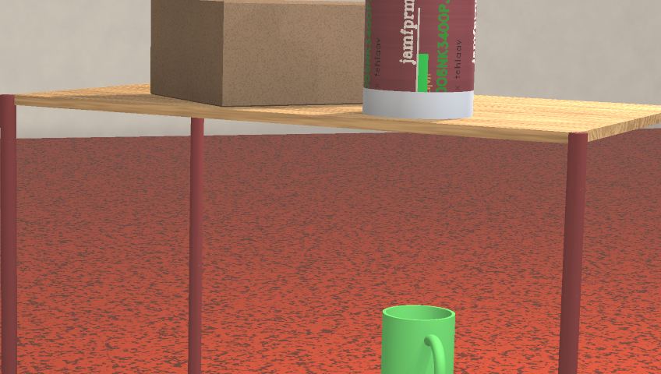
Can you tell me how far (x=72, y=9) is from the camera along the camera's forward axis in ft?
12.173

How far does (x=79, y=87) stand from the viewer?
3.741 meters

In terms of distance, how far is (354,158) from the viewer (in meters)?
3.441

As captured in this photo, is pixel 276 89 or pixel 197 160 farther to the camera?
pixel 197 160

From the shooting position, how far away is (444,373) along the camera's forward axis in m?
1.328

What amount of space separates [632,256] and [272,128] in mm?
1809

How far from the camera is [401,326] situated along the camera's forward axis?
1.361 metres

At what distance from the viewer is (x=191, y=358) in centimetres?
118.5

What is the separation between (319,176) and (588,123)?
7.407ft

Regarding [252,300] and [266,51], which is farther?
[252,300]

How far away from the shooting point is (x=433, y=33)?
2.793ft

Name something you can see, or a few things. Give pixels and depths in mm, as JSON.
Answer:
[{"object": "box", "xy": [258, 51], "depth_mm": 912}]

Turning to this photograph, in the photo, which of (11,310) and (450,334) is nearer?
(11,310)

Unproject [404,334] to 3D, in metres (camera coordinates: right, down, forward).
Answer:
(0.066, 0.130, 1.360)

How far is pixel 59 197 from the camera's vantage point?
8.930 ft

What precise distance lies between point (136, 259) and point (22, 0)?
168.2 cm

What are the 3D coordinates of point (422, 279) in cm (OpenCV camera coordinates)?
(12.2, 12.2, 204.1)
